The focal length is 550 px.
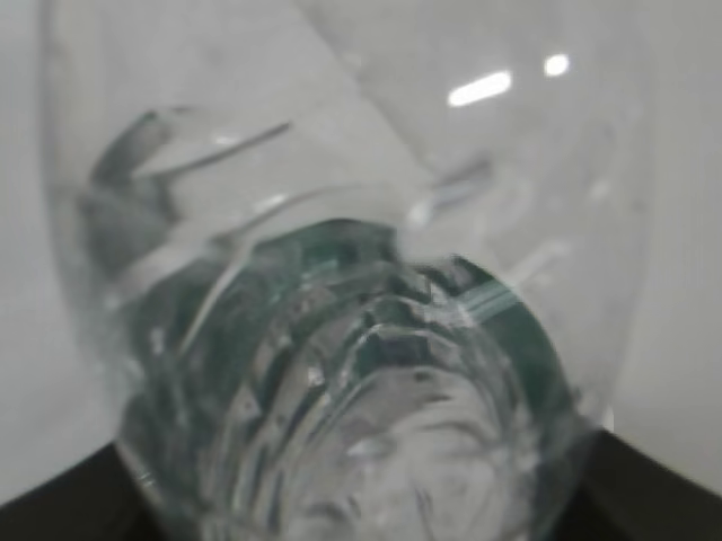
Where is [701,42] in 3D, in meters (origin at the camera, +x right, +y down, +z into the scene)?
(0.240, -0.148, 0.396)

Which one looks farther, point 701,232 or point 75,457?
point 701,232

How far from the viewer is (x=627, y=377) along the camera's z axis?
0.54 m

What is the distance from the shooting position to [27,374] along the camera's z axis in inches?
8.96

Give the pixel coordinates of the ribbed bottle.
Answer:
(361, 382)

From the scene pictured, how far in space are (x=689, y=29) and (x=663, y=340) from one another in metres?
0.27

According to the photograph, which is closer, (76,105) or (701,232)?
(76,105)

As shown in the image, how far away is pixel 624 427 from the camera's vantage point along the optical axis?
1.842 ft

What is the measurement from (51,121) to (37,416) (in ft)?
0.52

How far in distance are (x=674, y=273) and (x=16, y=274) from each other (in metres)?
0.48

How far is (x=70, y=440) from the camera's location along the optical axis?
227 millimetres

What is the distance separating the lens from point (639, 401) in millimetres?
548

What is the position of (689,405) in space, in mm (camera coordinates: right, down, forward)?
(307, 146, 525)

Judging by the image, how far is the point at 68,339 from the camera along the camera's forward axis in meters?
0.25

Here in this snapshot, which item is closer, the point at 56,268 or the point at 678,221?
the point at 56,268

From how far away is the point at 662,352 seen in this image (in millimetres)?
518

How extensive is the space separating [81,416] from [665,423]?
0.53 meters

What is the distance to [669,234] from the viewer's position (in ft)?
1.53
